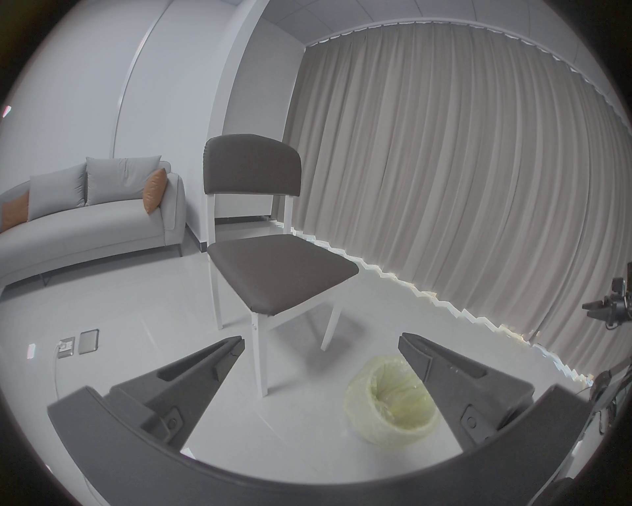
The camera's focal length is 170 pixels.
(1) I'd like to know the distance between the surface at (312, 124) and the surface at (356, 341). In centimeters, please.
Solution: The distance separating the surface at (312, 124) and the surface at (356, 341) is roughly 230.1cm.
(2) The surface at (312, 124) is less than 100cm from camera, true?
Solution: Nope.
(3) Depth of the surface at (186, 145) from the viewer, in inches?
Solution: From the lens, the surface at (186, 145) is about 46.0in away.
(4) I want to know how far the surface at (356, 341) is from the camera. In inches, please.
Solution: The distance from the camera to the surface at (356, 341) is 31.2in.
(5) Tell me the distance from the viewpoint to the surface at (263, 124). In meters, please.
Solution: The distance between the lens and the surface at (263, 124) is 1.810m.
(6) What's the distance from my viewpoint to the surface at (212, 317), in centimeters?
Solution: The range from the camera to the surface at (212, 317) is 73.0cm.
